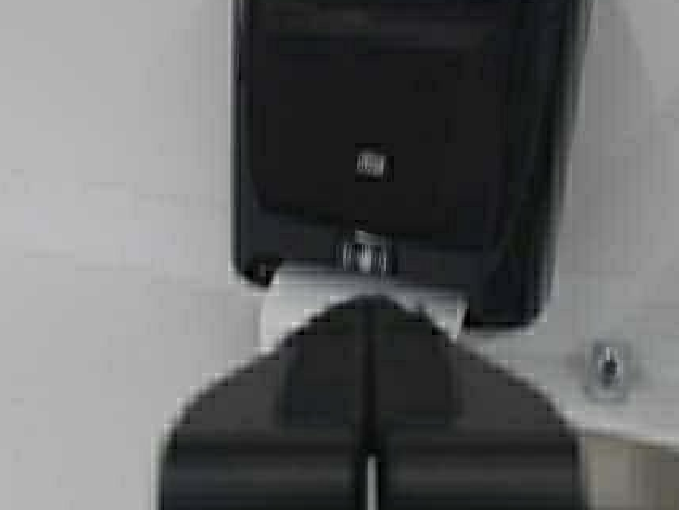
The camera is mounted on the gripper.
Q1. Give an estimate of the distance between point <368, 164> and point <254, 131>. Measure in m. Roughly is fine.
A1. 0.11m

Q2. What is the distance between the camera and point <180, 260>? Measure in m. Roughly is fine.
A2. 1.20m

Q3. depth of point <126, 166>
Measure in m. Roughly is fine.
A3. 1.18m

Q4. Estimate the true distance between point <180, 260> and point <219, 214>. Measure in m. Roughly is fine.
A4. 0.08m

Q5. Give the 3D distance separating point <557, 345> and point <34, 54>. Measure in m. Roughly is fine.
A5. 0.64m

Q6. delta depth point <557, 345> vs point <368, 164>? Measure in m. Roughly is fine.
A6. 0.18m

